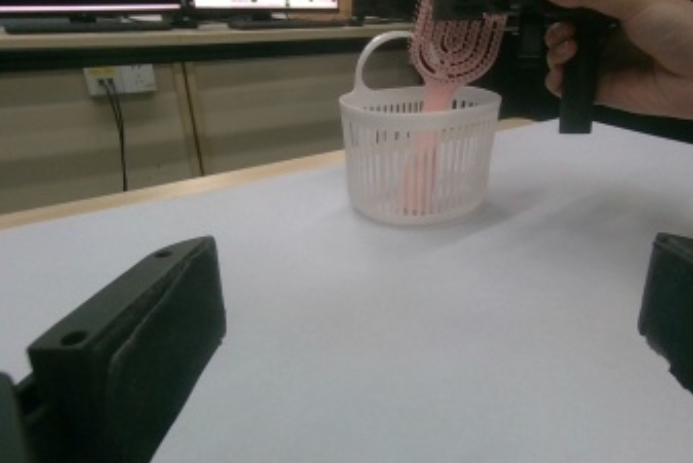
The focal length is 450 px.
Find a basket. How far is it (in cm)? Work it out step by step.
Location: (418, 153)
Opposite edges: (343, 119), (491, 142)
Size in pixels = sqrt((491 - 343)^2 + (142 - 119)^2) = 150 px
Actual size: about 11.9 cm
Distance = focal length * actual size / size in pixels = 450 * 11.9 / 150 = 35.7 cm
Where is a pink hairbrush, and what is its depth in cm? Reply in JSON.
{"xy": [455, 44], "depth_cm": 33.8}
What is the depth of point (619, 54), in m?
0.32
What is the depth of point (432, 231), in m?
0.35
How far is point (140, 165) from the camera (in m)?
1.36
